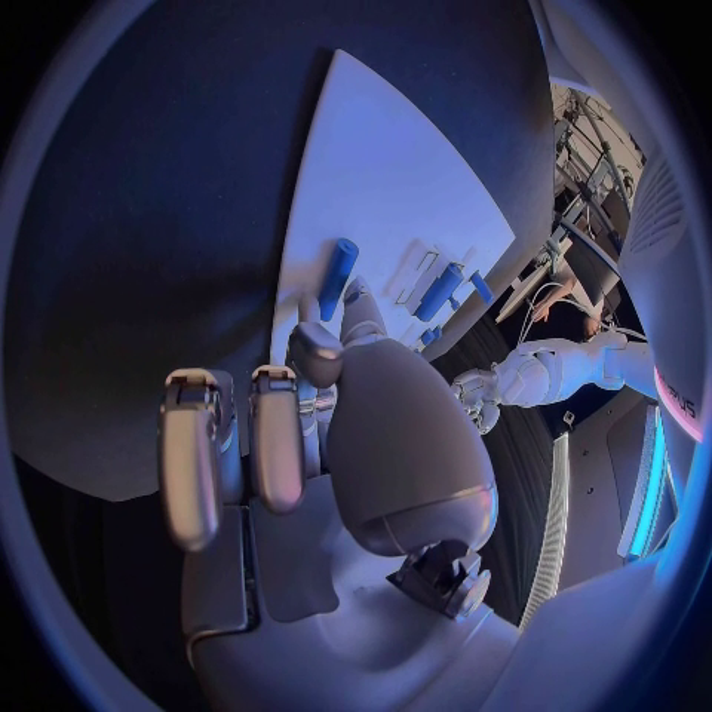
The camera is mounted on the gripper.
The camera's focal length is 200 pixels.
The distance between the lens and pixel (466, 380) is 0.402 m.
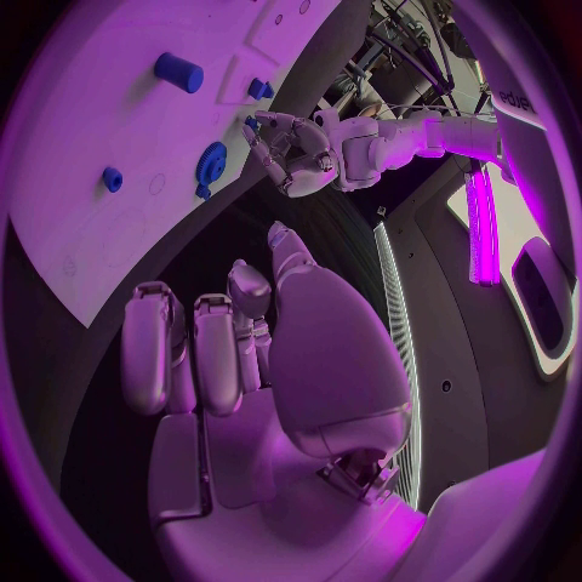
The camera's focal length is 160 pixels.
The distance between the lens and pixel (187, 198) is 0.220 m.
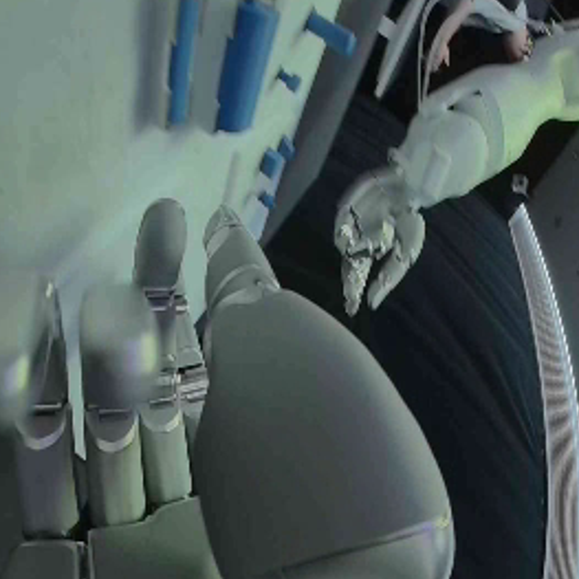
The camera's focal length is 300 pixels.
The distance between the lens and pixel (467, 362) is 1.252 m.
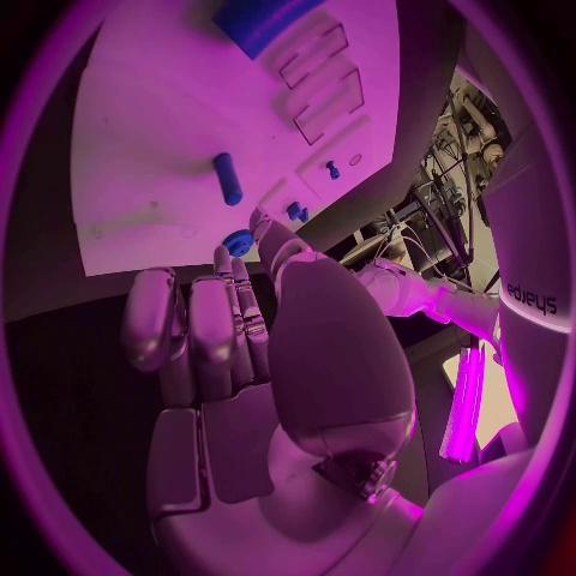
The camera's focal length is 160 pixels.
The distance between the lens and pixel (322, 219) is 0.397 m.
